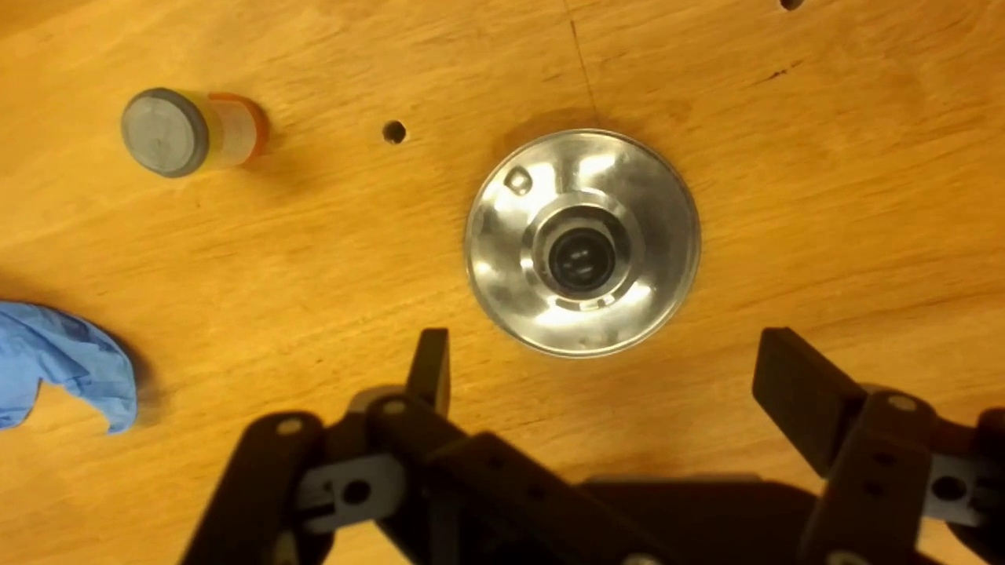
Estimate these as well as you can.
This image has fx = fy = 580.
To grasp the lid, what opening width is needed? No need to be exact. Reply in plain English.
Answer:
The width of the lid is 95mm.
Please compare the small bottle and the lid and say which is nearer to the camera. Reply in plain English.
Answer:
Of the small bottle and the lid, the camera is closer to the small bottle.
